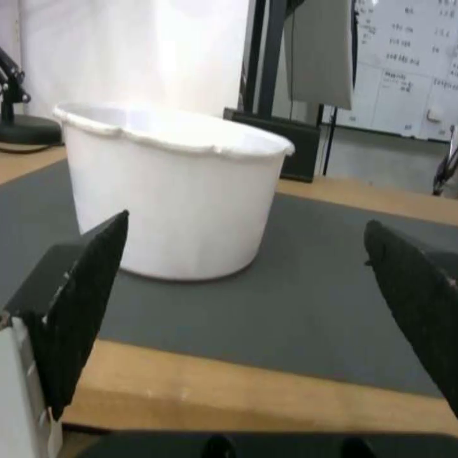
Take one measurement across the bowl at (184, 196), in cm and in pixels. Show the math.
True size: about 18.4 cm
Opposite edges: (70, 176), (269, 212)
Apparent size = sqrt((269 - 70)^2 + (212 - 176)^2) = 202 px
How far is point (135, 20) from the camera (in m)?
0.73
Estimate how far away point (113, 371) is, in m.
0.19
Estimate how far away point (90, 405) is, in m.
0.18
